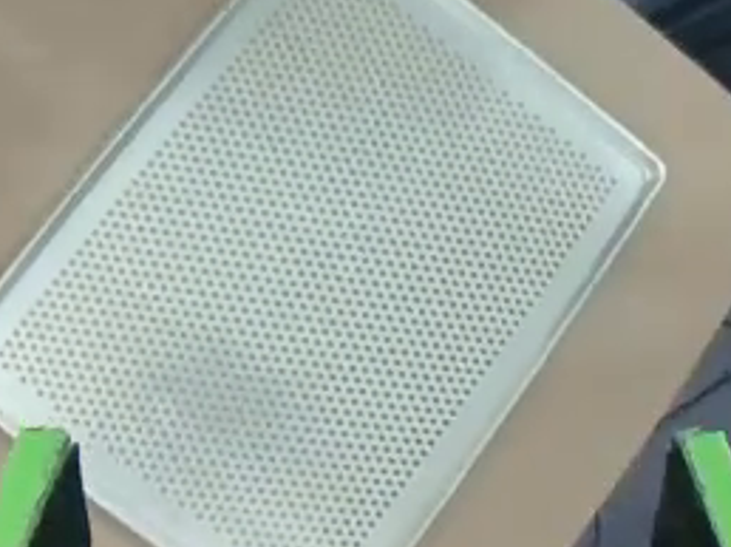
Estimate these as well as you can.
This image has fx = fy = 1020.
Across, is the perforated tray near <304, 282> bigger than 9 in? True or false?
True
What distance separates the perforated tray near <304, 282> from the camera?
0.649 m or so.
